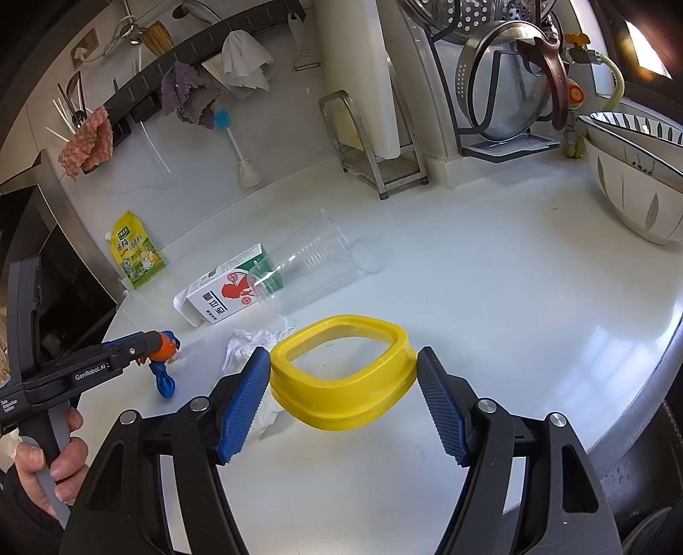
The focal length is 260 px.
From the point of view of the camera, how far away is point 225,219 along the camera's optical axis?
0.529 metres

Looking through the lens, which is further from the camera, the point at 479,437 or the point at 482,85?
the point at 482,85

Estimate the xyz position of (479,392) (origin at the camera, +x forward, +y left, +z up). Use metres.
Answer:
(0.135, -0.082, -0.061)

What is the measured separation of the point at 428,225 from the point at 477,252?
0.074 metres

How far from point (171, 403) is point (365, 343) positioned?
208 mm

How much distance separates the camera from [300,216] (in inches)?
16.41

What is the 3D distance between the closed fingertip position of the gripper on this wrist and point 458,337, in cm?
8.8

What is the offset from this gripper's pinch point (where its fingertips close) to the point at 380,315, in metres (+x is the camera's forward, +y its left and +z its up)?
(0.079, -0.028, 0.017)

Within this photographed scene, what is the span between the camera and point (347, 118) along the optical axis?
329 mm

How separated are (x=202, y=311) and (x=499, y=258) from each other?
1.004 ft

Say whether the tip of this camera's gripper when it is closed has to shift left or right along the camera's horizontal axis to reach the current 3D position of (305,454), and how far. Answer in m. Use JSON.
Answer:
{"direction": "left", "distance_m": 0.025}

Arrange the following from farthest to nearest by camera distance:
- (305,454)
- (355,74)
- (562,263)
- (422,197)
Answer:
(422,197) > (355,74) > (562,263) > (305,454)

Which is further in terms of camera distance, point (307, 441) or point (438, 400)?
point (307, 441)

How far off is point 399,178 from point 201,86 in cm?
38.0

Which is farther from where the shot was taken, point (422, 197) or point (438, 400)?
point (422, 197)

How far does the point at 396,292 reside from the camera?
0.220 meters

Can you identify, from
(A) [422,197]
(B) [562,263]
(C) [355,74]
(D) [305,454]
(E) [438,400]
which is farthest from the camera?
(A) [422,197]

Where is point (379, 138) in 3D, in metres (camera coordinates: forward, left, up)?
(0.273, -0.043, 0.181)

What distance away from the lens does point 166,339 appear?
0.686 feet

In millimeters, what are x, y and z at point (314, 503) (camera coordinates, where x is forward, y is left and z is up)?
(117, 17, -125)

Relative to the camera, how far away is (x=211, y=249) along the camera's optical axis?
0.470m

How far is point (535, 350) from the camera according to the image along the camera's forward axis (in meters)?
0.136

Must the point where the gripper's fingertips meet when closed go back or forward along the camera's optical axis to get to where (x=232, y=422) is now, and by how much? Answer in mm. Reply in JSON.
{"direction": "back", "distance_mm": 58}

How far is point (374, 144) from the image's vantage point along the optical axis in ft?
0.963

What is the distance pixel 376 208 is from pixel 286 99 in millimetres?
313

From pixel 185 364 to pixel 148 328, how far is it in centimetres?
17.6

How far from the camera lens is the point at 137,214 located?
0.462 m
